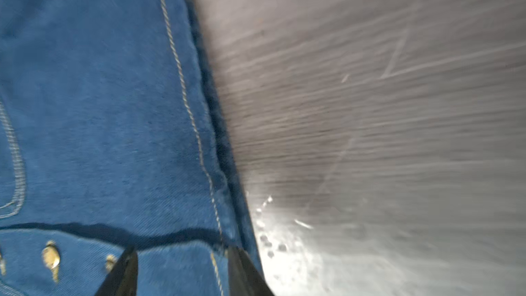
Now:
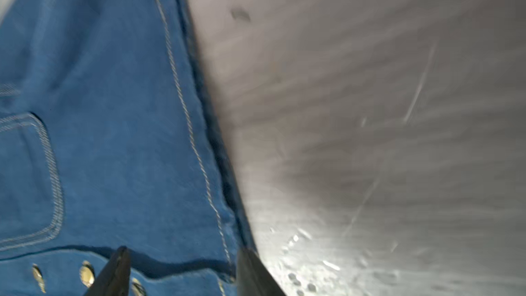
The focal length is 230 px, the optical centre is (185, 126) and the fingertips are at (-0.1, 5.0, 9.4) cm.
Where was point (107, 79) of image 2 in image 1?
[80, 27]
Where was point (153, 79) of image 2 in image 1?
[138, 25]
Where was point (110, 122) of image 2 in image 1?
[82, 78]
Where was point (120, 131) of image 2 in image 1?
[95, 88]
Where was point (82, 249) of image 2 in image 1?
[45, 228]
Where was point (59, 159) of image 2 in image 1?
[17, 126]
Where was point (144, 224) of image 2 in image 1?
[123, 194]
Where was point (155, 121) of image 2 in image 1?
[139, 74]
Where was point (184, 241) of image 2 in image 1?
[170, 210]
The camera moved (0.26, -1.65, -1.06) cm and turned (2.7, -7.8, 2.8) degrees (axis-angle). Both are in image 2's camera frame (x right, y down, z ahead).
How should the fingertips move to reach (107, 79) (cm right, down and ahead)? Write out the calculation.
Same point in image 1: (80, 27)
Lens distortion: small, but non-square pixels can throw off triangulation
Depth: about 16.6 cm
Right of the camera: about -5.6 cm
Down from the camera: about -3.2 cm
From the fingertips = (right, down, depth) - fingertips = (-5.6, -3.2, 16.6) - (-0.1, 5.0, 9.4) = (-5.5, -8.2, 7.2) cm
Between the fingers? no
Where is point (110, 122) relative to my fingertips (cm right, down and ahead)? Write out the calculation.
Same point in image 1: (82, 78)
Lens distortion: small, but non-square pixels can throw off triangulation
Depth: about 16.9 cm
Right of the camera = (x - centre x) * depth / focal length = (110 - 185) * 16.9 / 230 = -5.5 cm
Down from the camera = (y - centre y) * depth / focal length = (122 - 126) * 16.9 / 230 = -0.3 cm
From the fingertips = (right, down, depth) - fingertips = (-5.5, -0.3, 16.9) - (-0.1, 5.0, 9.4) = (-5.4, -5.3, 7.5) cm
Between the fingers? no
